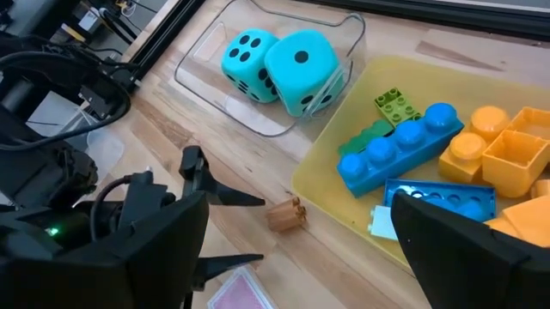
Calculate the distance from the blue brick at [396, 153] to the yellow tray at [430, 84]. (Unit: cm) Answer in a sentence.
As the crow flies, the blue brick at [396, 153] to the yellow tray at [430, 84] is 9 cm.
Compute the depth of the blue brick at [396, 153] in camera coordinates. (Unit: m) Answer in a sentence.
The blue brick at [396, 153] lies at roughly 0.28 m from the camera.
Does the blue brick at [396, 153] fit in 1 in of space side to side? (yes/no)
No.
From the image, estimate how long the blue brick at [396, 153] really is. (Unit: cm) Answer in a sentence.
The overall length of the blue brick at [396, 153] works out to 12 cm.
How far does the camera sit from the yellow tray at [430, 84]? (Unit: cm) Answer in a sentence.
From the lens, the yellow tray at [430, 84] is about 30 cm away.
